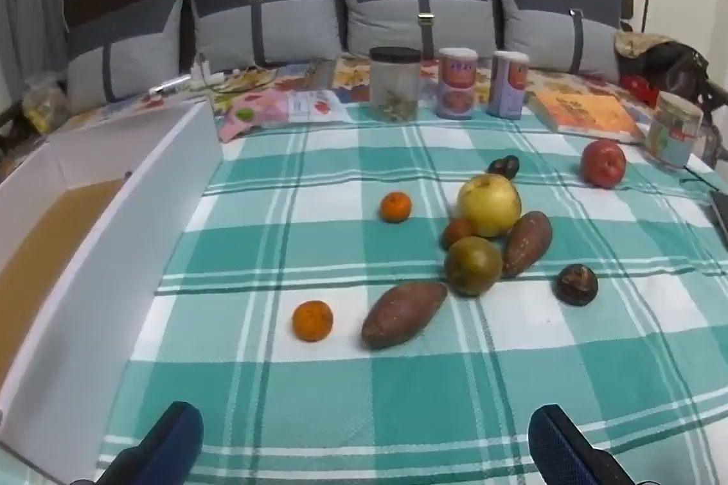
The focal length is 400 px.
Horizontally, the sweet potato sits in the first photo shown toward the right.
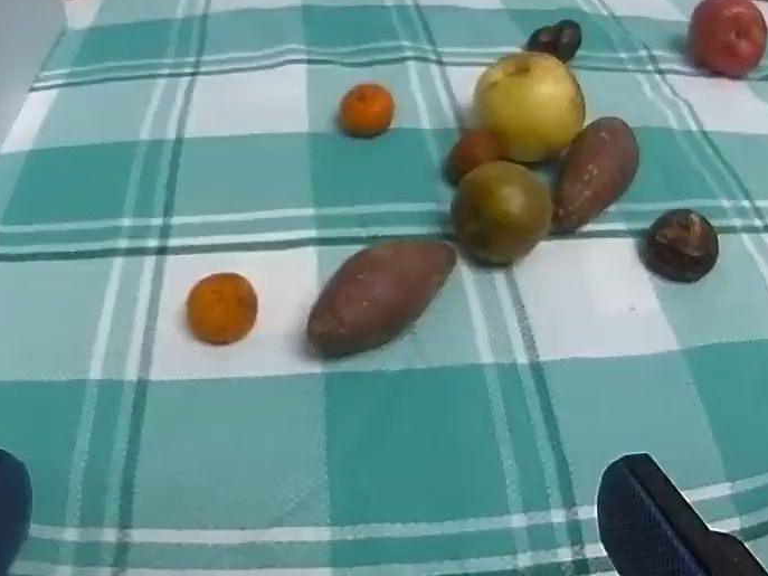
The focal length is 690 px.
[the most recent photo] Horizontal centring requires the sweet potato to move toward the left.
